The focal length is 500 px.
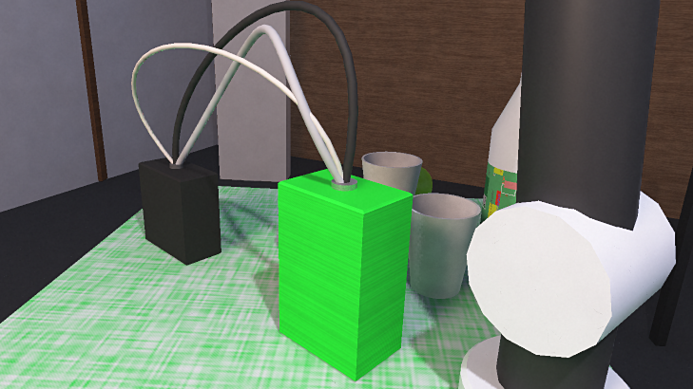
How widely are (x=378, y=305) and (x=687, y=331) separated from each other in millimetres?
1964

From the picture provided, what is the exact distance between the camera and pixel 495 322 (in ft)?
1.132

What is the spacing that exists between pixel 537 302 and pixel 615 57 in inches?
6.07

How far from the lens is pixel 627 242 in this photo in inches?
12.04

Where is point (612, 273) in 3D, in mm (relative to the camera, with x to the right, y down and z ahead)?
(150, 45, 283)

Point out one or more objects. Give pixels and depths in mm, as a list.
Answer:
- cup [440,243]: 528 mm

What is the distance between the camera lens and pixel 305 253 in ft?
1.421

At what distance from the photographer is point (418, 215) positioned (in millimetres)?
528

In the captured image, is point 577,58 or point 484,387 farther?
point 484,387

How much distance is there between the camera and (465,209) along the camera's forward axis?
576 millimetres

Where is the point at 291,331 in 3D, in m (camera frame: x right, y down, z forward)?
(-0.053, 0.130, 0.475)

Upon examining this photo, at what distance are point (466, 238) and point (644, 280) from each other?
0.228 metres

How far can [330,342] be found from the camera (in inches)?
17.24

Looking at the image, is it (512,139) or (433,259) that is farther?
(433,259)

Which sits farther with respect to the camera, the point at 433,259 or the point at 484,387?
the point at 433,259

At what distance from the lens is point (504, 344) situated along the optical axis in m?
0.372

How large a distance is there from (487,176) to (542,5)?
0.273 m

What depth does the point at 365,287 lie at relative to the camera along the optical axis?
402 mm
